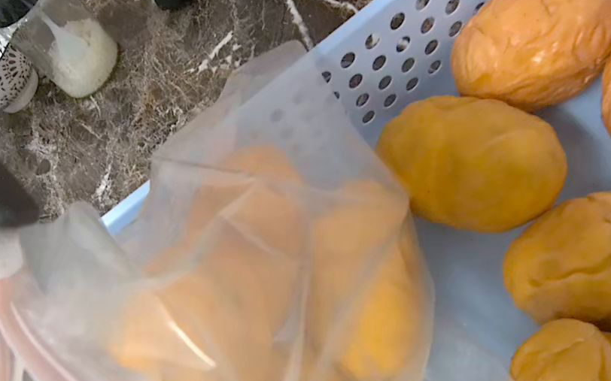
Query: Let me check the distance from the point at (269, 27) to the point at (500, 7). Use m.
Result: It's about 0.182 m.
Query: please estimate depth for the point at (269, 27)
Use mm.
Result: Around 405 mm.
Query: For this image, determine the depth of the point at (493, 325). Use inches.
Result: That's 10.1 in.
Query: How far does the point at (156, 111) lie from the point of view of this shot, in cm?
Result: 40.9 cm or so.
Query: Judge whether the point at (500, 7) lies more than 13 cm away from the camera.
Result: yes
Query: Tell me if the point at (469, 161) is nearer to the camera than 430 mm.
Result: yes
